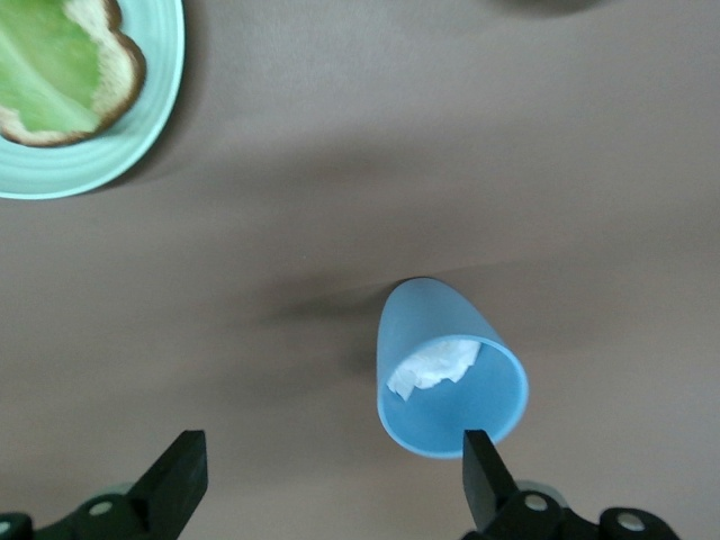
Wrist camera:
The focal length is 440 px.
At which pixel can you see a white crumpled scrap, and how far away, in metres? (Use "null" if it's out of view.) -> (433, 365), 0.286m
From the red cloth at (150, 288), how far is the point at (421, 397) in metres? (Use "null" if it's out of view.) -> null
